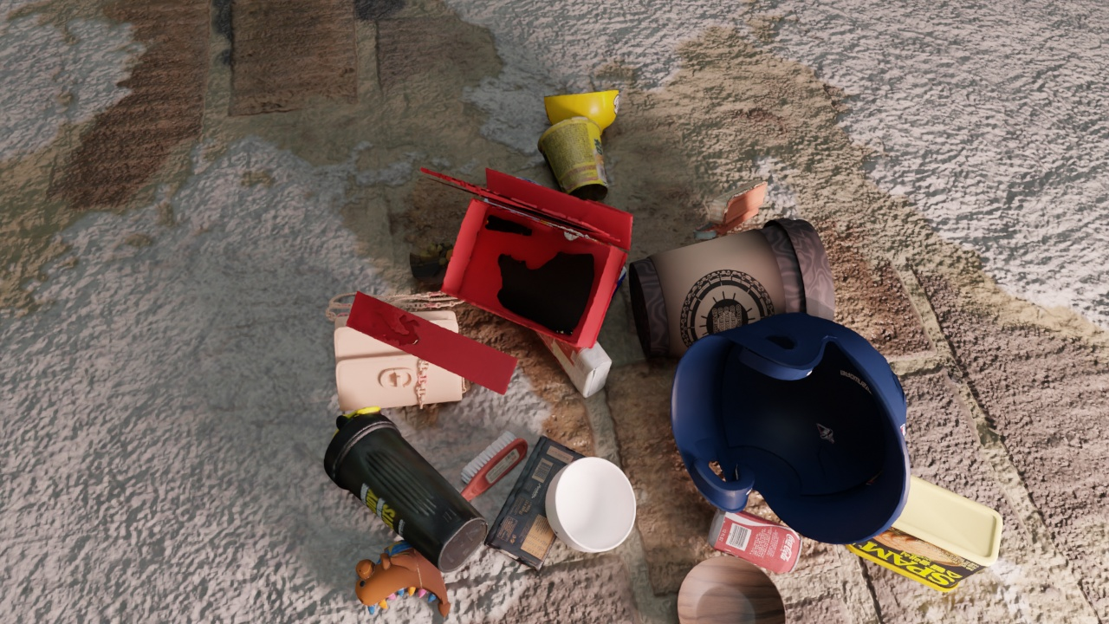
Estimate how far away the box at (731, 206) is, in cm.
111.8
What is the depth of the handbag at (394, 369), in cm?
104.2
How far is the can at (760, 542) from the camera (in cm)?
91.4
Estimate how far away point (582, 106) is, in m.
1.211
